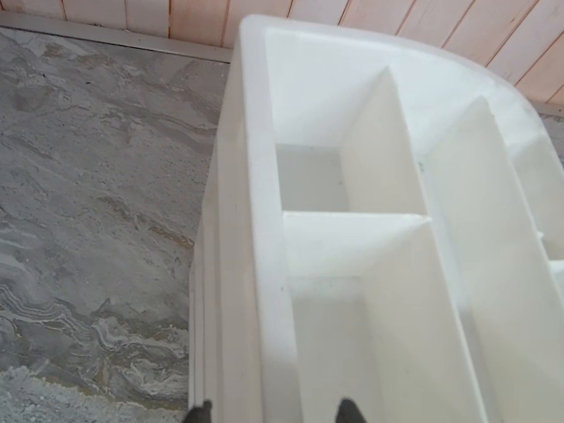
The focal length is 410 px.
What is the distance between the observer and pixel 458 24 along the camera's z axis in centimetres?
49.7

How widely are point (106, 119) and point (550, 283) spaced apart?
0.39 m

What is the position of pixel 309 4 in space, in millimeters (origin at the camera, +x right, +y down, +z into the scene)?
(31, -223, 463)

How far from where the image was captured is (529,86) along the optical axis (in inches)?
23.05

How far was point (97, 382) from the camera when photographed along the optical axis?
31.5 cm

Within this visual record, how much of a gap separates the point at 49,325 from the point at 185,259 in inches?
4.45

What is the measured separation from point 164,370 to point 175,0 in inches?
14.16

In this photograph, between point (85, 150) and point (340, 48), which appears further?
point (85, 150)

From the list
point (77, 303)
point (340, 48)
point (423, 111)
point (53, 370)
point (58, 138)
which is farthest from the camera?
point (58, 138)

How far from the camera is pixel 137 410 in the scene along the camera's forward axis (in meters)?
0.31

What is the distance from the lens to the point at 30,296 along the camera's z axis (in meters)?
0.33

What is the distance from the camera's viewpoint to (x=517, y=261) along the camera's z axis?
0.555 ft

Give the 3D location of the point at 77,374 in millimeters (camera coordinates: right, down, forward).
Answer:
(-152, 113, 313)

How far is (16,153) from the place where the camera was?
0.37 m

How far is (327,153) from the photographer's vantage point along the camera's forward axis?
0.648ft

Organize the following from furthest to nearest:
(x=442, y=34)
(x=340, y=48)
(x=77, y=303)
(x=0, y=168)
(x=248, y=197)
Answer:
(x=442, y=34) → (x=0, y=168) → (x=77, y=303) → (x=340, y=48) → (x=248, y=197)

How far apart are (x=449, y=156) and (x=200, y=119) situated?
0.962 ft

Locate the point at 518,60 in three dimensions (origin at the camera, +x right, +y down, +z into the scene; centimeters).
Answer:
(31.4, -18.9, 54.8)

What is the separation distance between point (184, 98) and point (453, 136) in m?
0.31

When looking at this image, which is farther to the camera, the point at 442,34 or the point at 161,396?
the point at 442,34

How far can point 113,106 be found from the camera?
1.351ft

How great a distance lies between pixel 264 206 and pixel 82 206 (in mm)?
305

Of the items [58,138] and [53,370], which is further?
[58,138]
